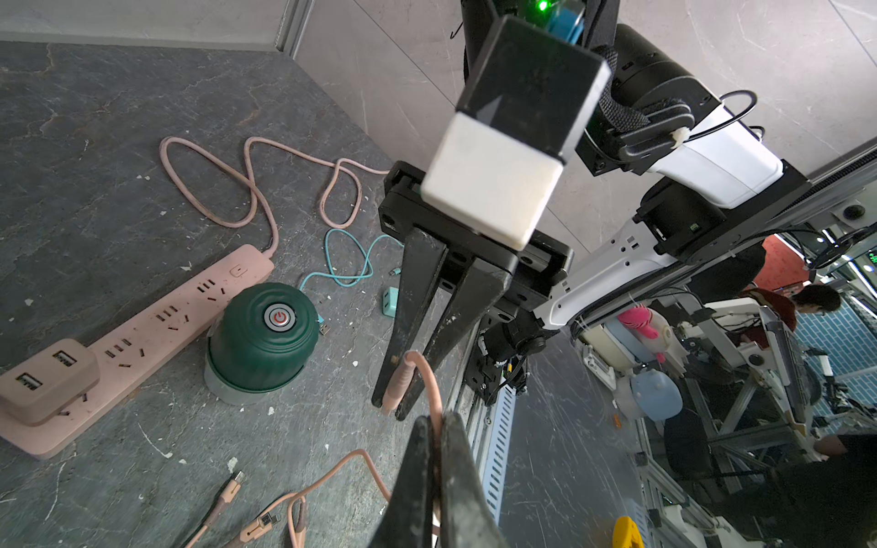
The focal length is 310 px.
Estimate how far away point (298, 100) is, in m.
0.65
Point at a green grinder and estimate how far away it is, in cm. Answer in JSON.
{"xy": [263, 335], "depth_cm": 25.7}
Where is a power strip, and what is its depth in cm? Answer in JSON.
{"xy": [135, 349], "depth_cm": 26.8}
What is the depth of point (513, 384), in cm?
58.6
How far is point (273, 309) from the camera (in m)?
0.27
